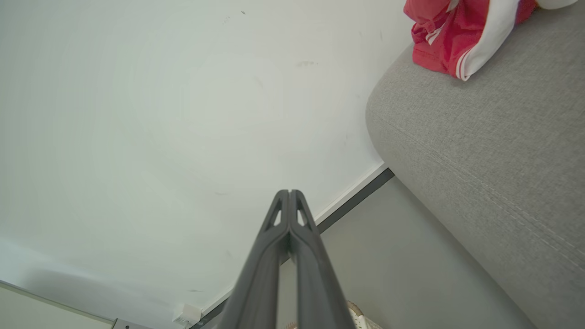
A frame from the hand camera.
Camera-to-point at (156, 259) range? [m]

About 0.787 m from the camera.

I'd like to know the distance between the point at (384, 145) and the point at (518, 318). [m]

They're about 0.353 m apart.

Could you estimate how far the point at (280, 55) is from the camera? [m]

Roughly 0.490 m from the viewpoint.

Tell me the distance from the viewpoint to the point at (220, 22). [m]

About 0.447 m from the camera.

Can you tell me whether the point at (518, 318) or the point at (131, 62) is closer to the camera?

The point at (518, 318) is closer to the camera.

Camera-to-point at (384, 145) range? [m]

I'd say 0.371 m.

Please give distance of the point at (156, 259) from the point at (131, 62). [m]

I get 0.641 m.

